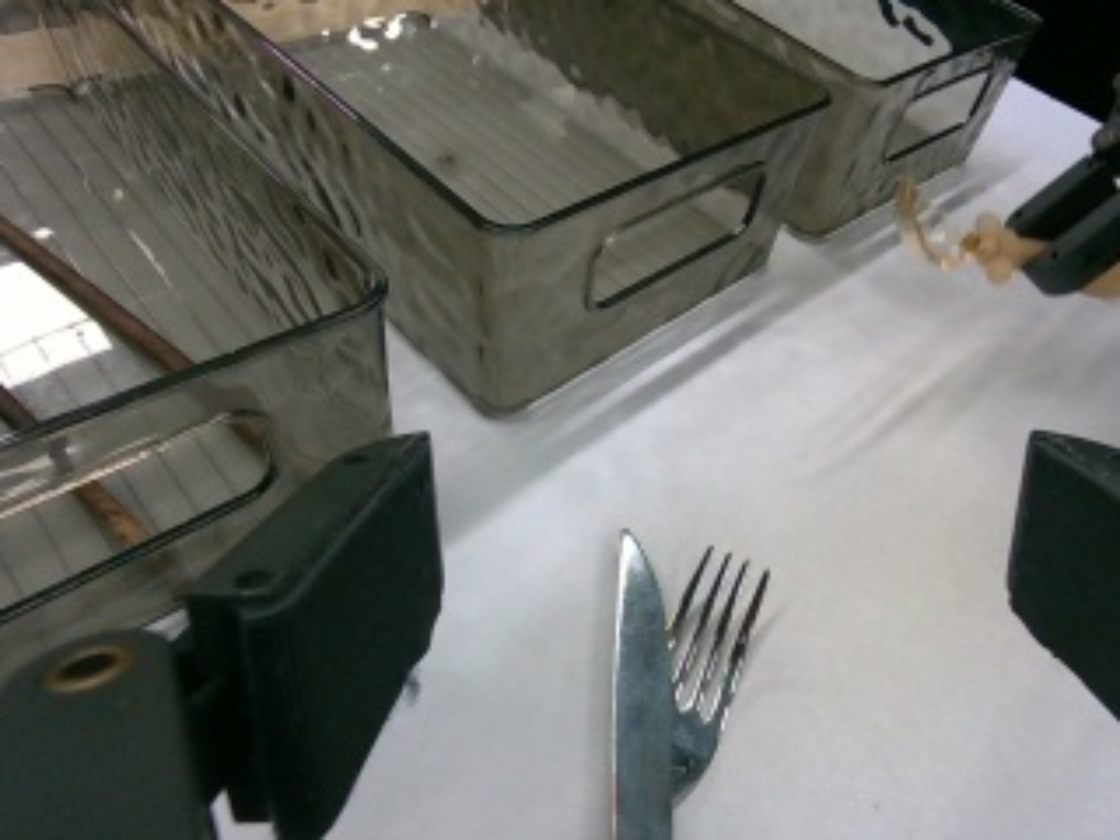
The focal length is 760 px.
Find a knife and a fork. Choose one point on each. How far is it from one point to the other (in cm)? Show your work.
Knife: pixel (638, 663), depth ≈ 20.0 cm
Fork: pixel (708, 684), depth ≈ 20.4 cm
Gap across the image ≈ 2.0 cm
Depth gap = 20.4 − 20.0 = 0.4 cm
Total distance = √(gap across the image² + depth gap²) = √(2.0² + 0.4²) = 2.0 cm
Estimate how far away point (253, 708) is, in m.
0.065
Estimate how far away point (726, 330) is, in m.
0.297
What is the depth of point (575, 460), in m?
0.245
